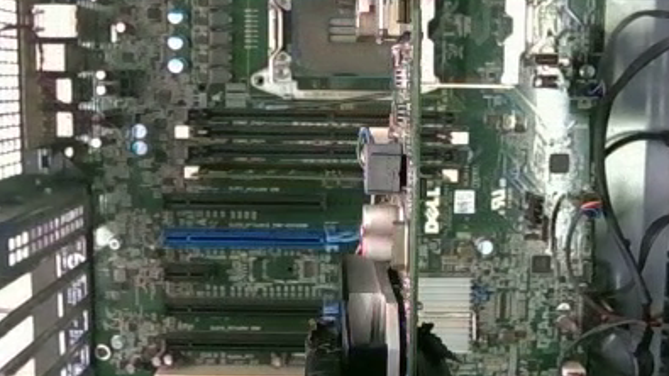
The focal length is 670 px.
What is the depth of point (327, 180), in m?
0.371
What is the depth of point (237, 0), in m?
0.363
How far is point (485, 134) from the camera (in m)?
0.370
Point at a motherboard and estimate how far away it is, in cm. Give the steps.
Pixel: (227, 99)
Edges: (56, 146), (588, 115)
Apparent size = √((588 − 56)² + (146 − 115)²) = 533 px
Actual size ≈ 29.4 cm
Depth = focal length × actual size ÷ apparent size = 670 × 29.4 ÷ 533 = 37.0 cm
